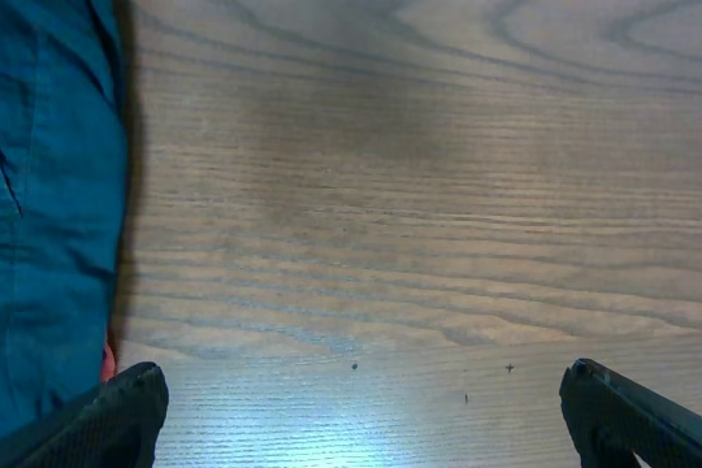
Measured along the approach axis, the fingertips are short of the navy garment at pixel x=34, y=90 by 7 inches.
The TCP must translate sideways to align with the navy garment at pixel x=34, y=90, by 7 inches to the left.
